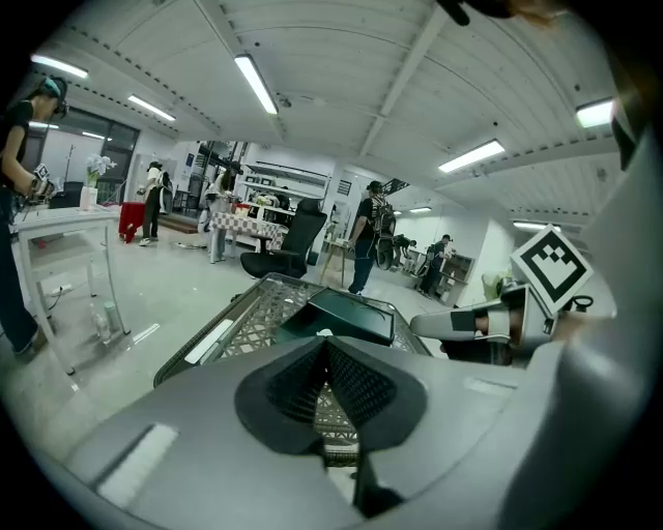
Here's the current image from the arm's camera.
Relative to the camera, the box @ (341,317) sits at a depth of 0.39m.
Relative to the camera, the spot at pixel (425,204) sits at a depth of 4.67m.
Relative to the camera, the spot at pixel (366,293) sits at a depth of 2.81m.
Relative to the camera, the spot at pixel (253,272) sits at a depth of 1.15m.
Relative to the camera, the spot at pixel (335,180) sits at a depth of 3.43m.
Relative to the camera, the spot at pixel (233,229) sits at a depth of 1.82m.
